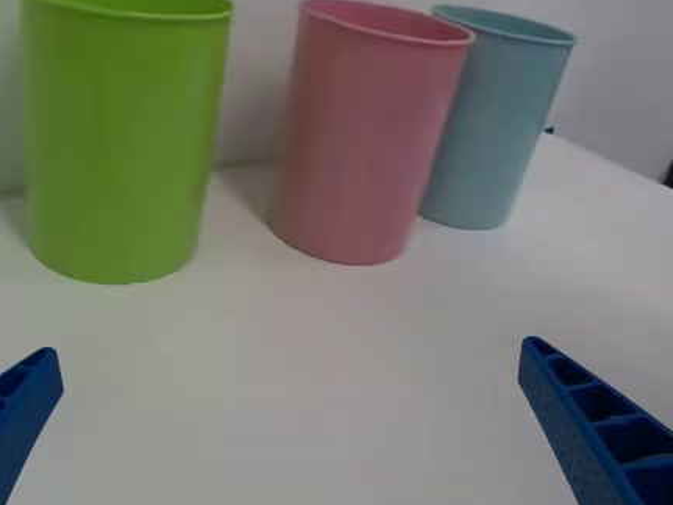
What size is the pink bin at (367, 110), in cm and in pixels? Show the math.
Actual size ≈ 26.8 cm
Opposite edges: (339, 262), (390, 6)
Size in pixels = √((390 - 339)² + (262 - 6)²) = 261 px
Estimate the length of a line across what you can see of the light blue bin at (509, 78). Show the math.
Actual size ≈ 26.5 cm
Opposite edges: (468, 227), (506, 14)
Size in pixels = √((506 - 468)² + (227 - 14)²) = 216 px
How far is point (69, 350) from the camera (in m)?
0.427
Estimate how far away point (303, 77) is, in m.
0.550
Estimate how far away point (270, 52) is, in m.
0.699
